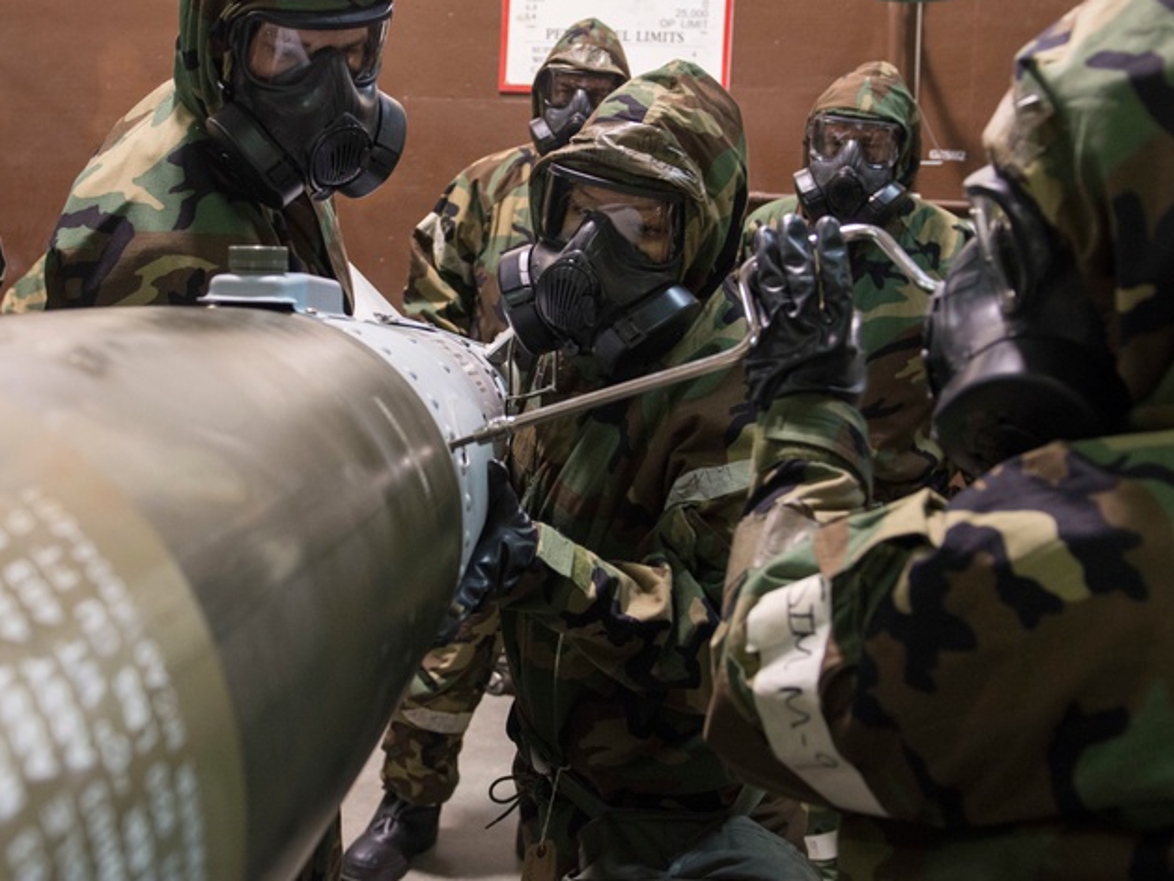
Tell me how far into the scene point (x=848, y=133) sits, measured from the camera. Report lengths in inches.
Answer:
approximately 163.6 inches
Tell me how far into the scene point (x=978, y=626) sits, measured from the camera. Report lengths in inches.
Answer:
approximately 62.2 inches
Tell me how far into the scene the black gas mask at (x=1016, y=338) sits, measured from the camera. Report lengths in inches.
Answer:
approximately 65.4 inches
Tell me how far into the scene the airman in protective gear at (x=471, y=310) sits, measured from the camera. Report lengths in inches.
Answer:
approximately 165.0 inches
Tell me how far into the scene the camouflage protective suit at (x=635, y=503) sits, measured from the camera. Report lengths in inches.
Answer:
approximately 92.4 inches
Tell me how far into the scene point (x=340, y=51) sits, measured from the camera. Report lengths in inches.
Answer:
approximately 91.7 inches
